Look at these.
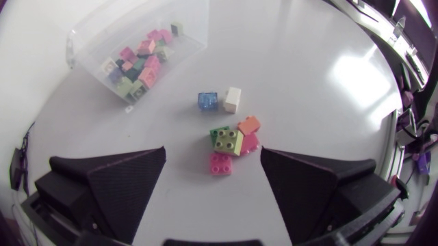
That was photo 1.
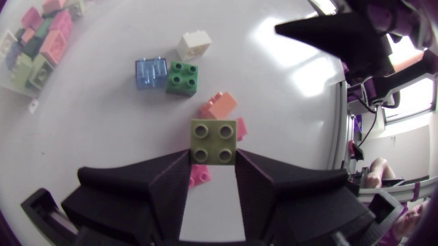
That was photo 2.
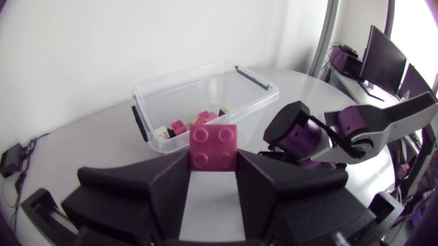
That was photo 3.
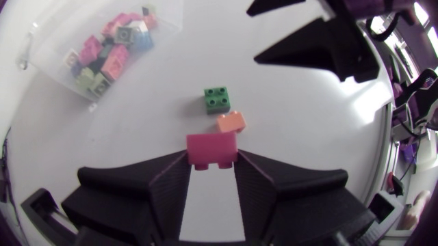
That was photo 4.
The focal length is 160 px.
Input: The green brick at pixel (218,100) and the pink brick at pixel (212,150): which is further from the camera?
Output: the green brick
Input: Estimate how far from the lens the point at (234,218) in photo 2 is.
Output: approx. 17 centimeters
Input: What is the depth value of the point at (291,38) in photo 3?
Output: approx. 88 centimeters
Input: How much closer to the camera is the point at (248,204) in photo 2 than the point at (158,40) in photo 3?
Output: 42 centimeters
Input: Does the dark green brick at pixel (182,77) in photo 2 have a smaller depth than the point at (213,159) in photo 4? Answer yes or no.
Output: no
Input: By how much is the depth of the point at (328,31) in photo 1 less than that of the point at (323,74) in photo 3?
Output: 88 centimeters
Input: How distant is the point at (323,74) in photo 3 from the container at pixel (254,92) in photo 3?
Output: approx. 140 centimeters
